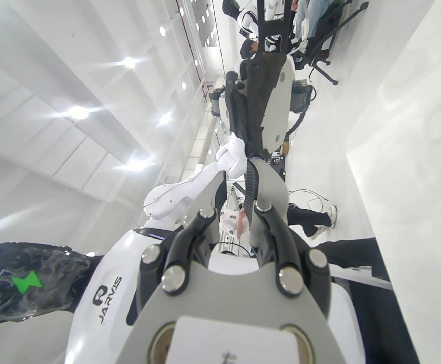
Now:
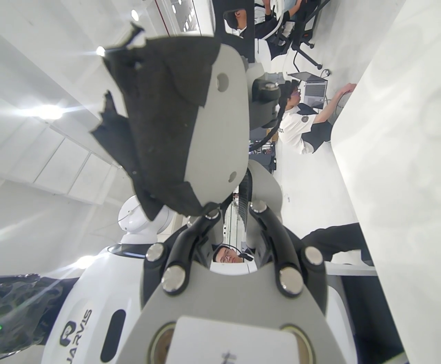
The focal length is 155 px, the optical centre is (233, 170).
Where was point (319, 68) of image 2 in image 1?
[334, 84]
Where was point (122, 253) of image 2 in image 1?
[146, 234]
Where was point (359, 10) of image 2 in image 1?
[374, 34]
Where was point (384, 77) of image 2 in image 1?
[395, 91]
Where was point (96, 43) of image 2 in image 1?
[125, 55]
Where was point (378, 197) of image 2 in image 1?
[388, 197]
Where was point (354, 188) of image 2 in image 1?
[365, 190]
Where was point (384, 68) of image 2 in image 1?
[395, 83]
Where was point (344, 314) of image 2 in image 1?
[352, 311]
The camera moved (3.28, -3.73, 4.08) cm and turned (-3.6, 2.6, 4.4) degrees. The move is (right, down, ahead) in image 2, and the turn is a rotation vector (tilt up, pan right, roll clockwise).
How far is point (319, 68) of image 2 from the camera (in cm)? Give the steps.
In image 1: (334, 84)
Lens distortion: small
Corrected for the turn = (334, 84) rotated by (3.6, -2.6, -4.4) degrees = (321, 66)
Disparity in x = 321 − 319 = 2 px, too small to triangulate
Depth by eye ≈ 191.2 cm
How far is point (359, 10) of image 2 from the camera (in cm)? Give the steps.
In image 1: (374, 34)
Lens distortion: small
Corrected for the turn = (374, 34) rotated by (3.6, -2.6, -4.4) degrees = (358, 11)
Disparity in x = 358 − 359 = -1 px, too small to triangulate
Depth by eye ≈ 123.5 cm
